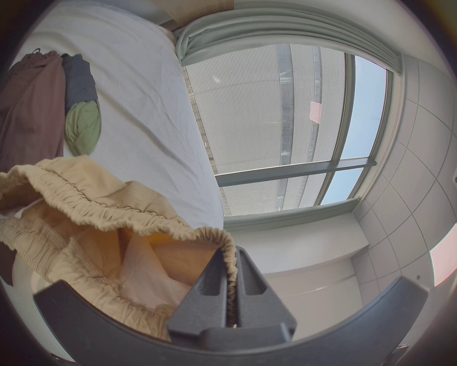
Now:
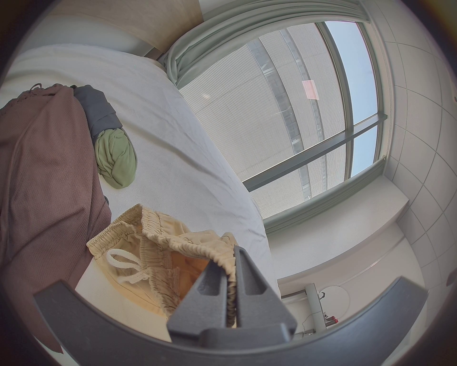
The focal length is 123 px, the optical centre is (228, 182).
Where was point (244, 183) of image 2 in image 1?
[218, 177]
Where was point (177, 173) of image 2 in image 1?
[140, 152]
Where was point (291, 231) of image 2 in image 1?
[252, 235]
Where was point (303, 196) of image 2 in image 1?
[275, 205]
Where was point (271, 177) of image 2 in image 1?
[247, 180]
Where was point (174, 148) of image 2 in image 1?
[146, 127]
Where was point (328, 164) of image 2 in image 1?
[307, 185]
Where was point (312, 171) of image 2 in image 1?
[290, 186]
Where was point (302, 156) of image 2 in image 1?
[286, 170]
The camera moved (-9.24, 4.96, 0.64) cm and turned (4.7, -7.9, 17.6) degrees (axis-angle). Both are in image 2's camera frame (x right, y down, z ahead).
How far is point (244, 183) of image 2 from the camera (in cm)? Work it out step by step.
In image 1: (218, 177)
Lens distortion: small
Without the rotation = (218, 177) rotated by (-4.7, 7.9, -17.6) degrees = (235, 188)
Parallax in x = 235 − 244 = -9 px, too small to triangulate
Depth ≈ 159.3 cm
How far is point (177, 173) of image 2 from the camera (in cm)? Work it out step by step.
In image 1: (140, 152)
Lens distortion: too large to triangulate
Depth ≈ 41.2 cm
